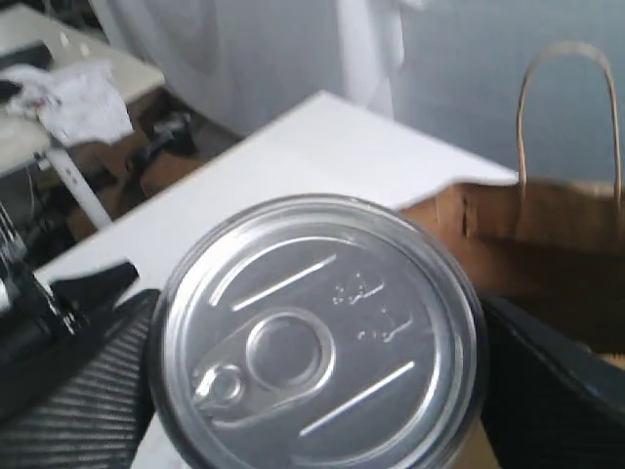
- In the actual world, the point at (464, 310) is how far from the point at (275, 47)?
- 1.472 meters
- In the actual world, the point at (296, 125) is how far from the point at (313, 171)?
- 0.163 meters
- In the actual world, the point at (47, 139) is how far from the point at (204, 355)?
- 1.340 meters
